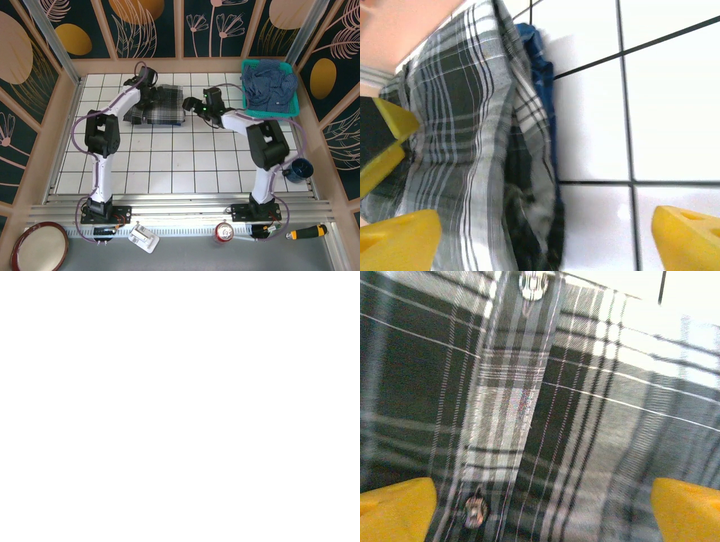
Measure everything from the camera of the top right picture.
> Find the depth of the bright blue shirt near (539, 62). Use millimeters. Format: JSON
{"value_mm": 214}
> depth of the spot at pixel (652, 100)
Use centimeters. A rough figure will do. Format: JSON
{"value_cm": 16}
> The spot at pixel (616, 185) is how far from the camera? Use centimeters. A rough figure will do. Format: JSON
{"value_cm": 16}
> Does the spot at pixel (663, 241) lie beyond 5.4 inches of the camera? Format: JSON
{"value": false}
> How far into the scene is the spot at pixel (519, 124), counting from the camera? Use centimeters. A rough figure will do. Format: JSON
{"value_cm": 16}
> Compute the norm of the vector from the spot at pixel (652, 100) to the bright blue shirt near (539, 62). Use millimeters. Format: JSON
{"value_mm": 109}
